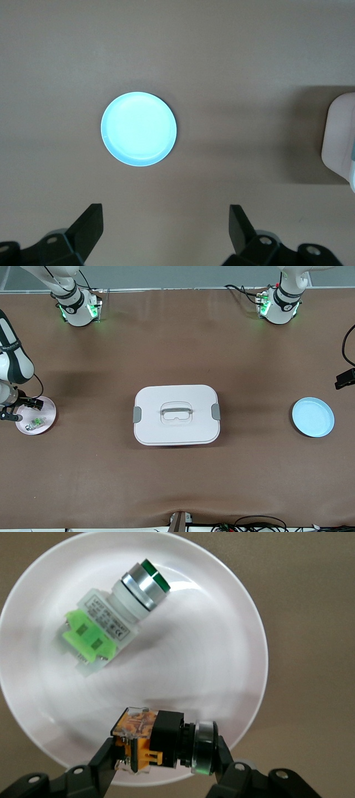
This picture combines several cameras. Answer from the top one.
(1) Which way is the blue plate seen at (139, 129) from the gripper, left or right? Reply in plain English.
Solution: From what I can see, left.
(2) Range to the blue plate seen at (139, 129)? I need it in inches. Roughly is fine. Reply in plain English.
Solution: Close to 21 in.
